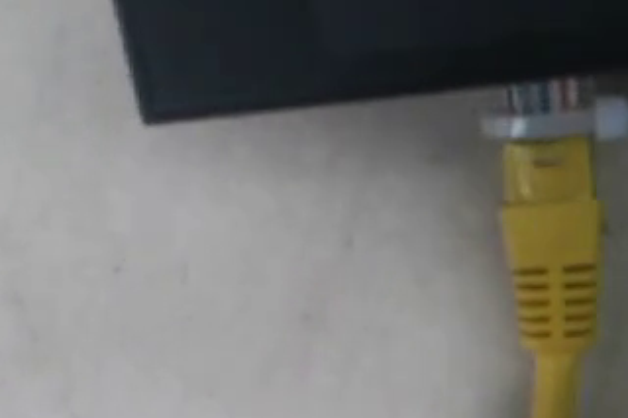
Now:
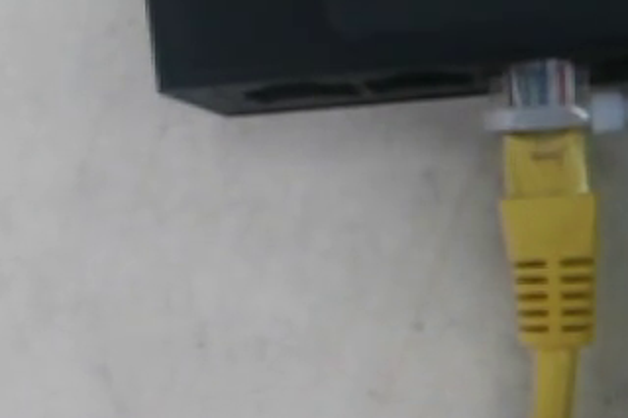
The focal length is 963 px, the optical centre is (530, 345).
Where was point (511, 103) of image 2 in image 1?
moved
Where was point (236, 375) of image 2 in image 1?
[161, 305]
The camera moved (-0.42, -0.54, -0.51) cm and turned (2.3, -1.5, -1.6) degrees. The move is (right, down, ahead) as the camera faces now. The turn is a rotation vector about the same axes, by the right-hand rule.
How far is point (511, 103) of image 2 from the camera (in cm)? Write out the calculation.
Same point in image 1: it moved, so can't triangulate
Depth by eye ~ 10.0 cm
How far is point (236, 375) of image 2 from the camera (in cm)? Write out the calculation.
Same point in image 1: (161, 305)
Lens distortion: small
With the camera's turn undone = (161, 305) rotated by (-2.3, 1.5, 1.6) degrees = (191, 334)
Disparity in x = 191 - 236 = -45 px
Pixels from centre = 191 - 530 = -339 px
Depth = (focal length * move right - pixels from centre * move ahead) / disparity = (963 * (-0.42) - (-339) * (-0.51)) / (-45) = (-404.46 - 172.89) / (-45) = -577.35 / (-45) = 12.8 cm
